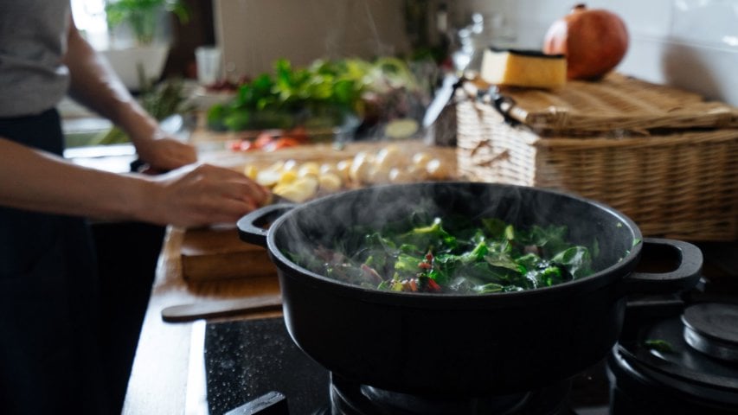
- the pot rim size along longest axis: 27 centimeters.
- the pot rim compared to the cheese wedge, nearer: The pot rim.
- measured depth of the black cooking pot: 74 centimeters.
